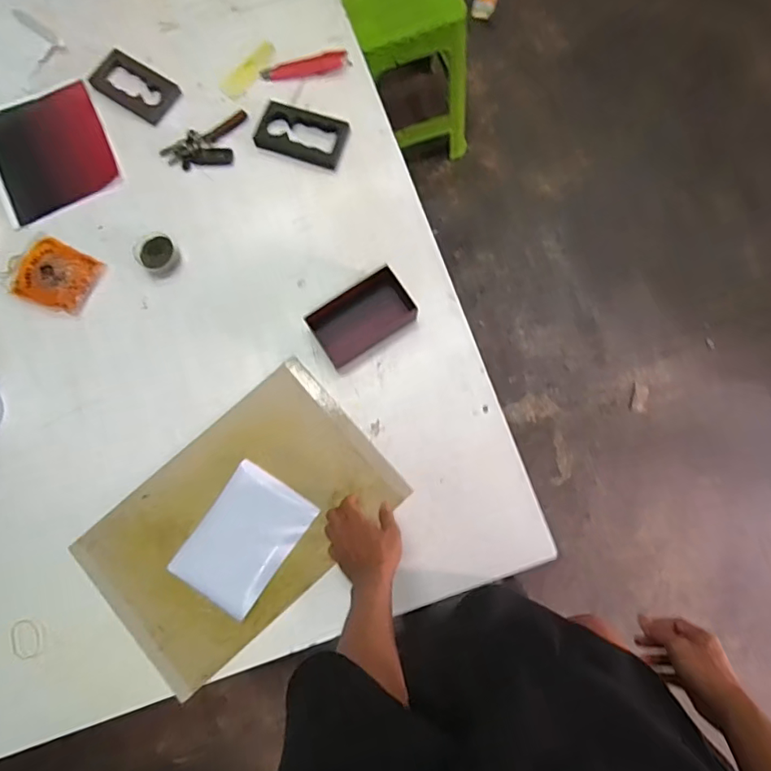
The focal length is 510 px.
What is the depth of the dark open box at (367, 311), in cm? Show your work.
Endpoints: (319, 344), (405, 289)
Actual size ≈ 15.9 cm
Size in the image = √((405 − 319)² + (344 − 289)²) = 102 px
Distance = focal length × actual size / size in the image = 510 × 15.9 / 102 = 79.5 cm
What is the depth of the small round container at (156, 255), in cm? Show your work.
Endpoints: (136, 255), (180, 255)
Actual size ≈ 7.1 cm
Size in the image = 180 − 136 = 44 px
Distance = focal length × actual size / size in the image = 510 × 7.1 / 44 = 82.3 cm
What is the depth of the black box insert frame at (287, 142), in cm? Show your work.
Endpoints: (259, 121), (344, 148)
Actual size ≈ 15.3 cm
Size in the image = √((344 − 259)² + (148 − 121)²) = 89 px
Distance = focal length × actual size / size in the image = 510 × 15.3 / 89 = 87.7 cm
